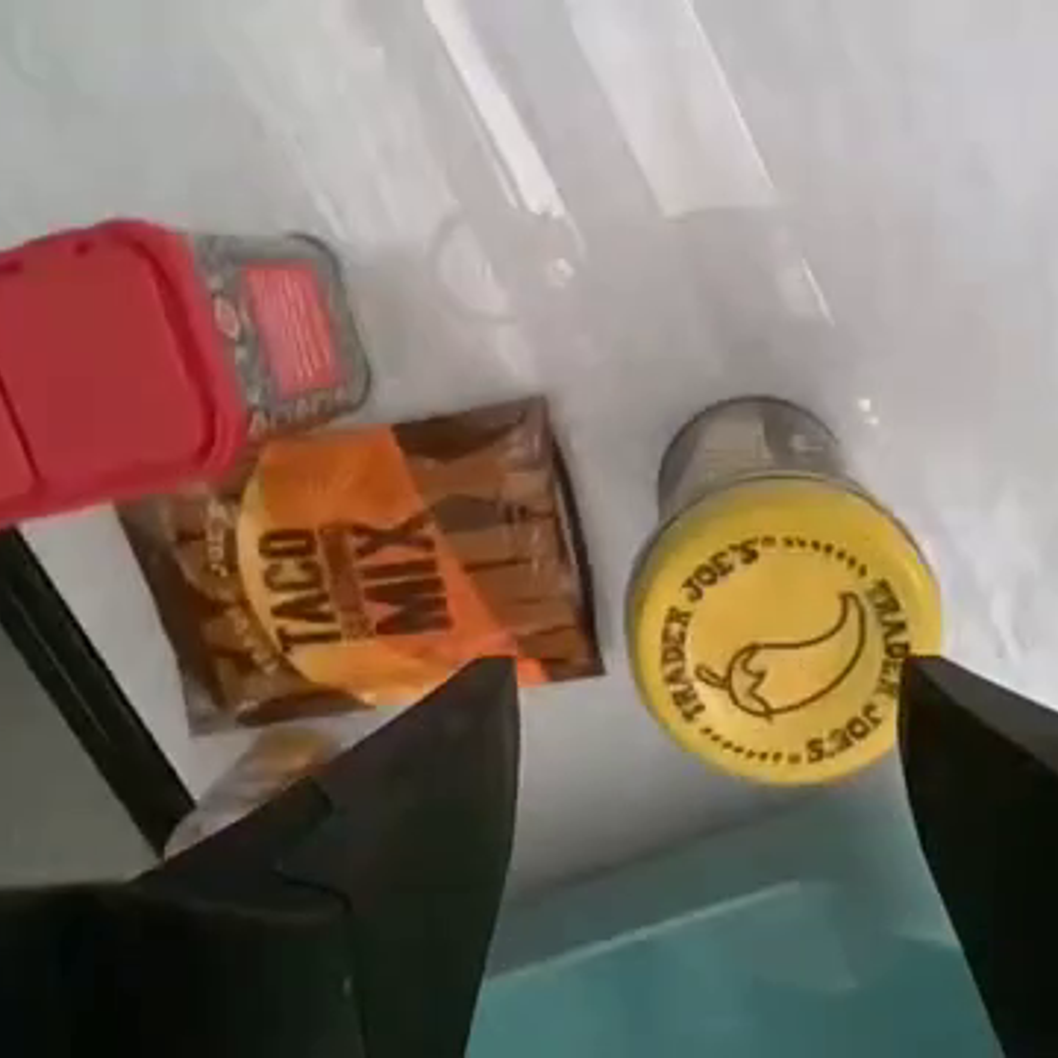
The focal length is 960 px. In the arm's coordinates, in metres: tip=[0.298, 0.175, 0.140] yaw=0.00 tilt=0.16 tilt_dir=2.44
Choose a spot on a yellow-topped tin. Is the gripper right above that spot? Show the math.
Yellow-topped tin: pixel (783, 630)
Where the gripper would land: (730, 578)
Error right in the image ≈ 0.008 m
Error up in the image ≈ -0.008 m
Image right, in the arm's axes = (cos(yaw), sin(yaw)) = (cos(0.00), sin(0.00)) = (1.000, 0.000)
Image up, in the arm's axes = (-sin(yaw), cos(yaw)) = (0.000, 1.000)
Move = error right · image right + error up · image up = 0.008 · (1.000, 0.000) + (-0.008) · (0.000, 1.000) = (0.008, -0.008) m
New position = tip + move = (0.298, 0.175) + (0.008, -0.008) = (0.306, 0.167) m
Distance to move = √(0.008² + (-0.008)²) = 0.011 m
Lined up (within 0.02 m)? 0.011 < 0.02, so yes
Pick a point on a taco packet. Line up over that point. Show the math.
Taco packet: pixel (377, 559)
Where the gripper would land: (730, 578)
Error right in the image ≈ -0.094 m
Error up in the image ≈ -0.027 m
Image right, in the arm's axes = (cos(yaw), sin(yaw)) = (cos(0.00), sin(0.00)) = (1.000, 0.000)
Image up, in the arm's axes = (-sin(yaw), cos(yaw)) = (0.000, 1.000)
Move = error right · image right + error up · image up = -0.094 · (1.000, 0.000) + (-0.027) · (0.000, 1.000) = (-0.094, -0.027) m
New position = tip + move = (0.298, 0.175) + (-0.094, -0.027) = (0.204, 0.148) m
Distance to move = √((-0.094)² + (-0.027)²) = 0.098 m
Lined up before moving (within 0.02 m)? 0.098 ≥ 0.02, so no
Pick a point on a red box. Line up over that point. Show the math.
Red box: pixel (69, 371)
Where the gripper would land: (730, 578)
Error right in the image ≈ -0.121 m
Error up in the image ≈ 0.030 m
Image right, in the arm's axes = (cos(yaw), sin(yaw)) = (cos(0.00), sin(0.00)) = (1.000, 0.000)
Image up, in the arm's axes = (-sin(yaw), cos(yaw)) = (0.000, 1.000)
Move = error right · image right + error up · image up = -0.121 · (1.000, 0.000) + 0.030 · (0.000, 1.000) = (-0.121, 0.030) m
New position = tip + move = (0.298, 0.175) + (-0.121, 0.030) = (0.177, 0.205) m
Distance to move = √((-0.121)² + 0.030²) = 0.125 m
Lined up before moving (within 0.02 m)? 0.125 ≥ 0.02, so no
